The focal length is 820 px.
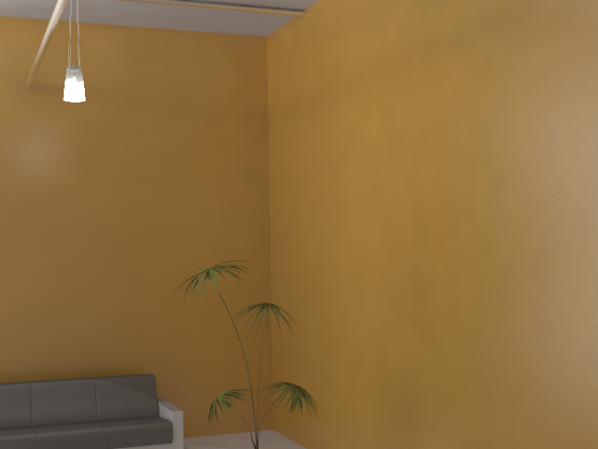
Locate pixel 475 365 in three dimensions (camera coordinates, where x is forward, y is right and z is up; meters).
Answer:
(5.76, 1.21, -0.97)

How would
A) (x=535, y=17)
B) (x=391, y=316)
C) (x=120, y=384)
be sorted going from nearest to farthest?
(x=535, y=17) < (x=391, y=316) < (x=120, y=384)

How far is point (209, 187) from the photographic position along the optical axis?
29.9ft

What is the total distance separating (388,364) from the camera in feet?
22.5

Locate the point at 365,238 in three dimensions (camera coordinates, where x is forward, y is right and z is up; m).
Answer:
(7.23, 0.58, -0.12)

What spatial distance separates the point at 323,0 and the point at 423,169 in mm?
2524

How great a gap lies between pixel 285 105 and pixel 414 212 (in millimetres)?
2930

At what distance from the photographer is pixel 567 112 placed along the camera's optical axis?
4.90m

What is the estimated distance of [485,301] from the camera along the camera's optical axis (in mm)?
5643

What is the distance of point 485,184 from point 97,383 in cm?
459

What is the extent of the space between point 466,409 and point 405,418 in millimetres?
868

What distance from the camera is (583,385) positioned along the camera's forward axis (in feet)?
15.8

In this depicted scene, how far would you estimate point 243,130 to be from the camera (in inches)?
366

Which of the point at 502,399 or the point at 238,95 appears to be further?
the point at 238,95

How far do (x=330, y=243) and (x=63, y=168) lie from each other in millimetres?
2960

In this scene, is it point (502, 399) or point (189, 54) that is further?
point (189, 54)

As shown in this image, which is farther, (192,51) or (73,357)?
(192,51)

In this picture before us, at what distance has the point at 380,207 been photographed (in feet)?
22.9

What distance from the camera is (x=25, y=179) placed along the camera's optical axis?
27.4 feet

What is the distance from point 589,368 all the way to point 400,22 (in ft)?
10.5

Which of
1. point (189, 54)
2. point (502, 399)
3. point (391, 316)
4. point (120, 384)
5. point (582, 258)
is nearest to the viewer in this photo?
point (582, 258)

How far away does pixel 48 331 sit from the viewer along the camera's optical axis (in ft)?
27.5

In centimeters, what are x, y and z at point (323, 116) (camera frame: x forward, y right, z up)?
(803, 24, 106)
